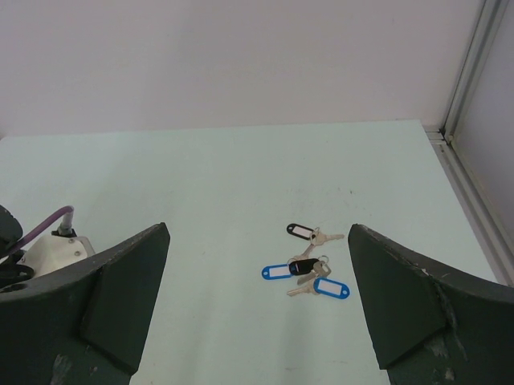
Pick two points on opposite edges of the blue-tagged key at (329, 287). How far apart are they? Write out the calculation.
Physical size ≈ 4.9 cm
Opposite edges: (314, 283), (349, 293)
Size in pixels = √((349 - 314)² + (293 - 283)²) = 36 px
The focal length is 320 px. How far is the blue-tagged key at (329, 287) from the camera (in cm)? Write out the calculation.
Depth = focal length · physical size / size in pixels = 320 · 4.9 / 36 = 43.6 cm
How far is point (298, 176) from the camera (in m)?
0.609
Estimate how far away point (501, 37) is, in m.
0.532
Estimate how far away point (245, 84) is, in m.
0.689
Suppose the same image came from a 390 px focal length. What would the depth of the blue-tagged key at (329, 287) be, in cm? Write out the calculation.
Depth = focal length · physical size / size in pixels = 390 · 4.9 / 36 = 53.1 cm
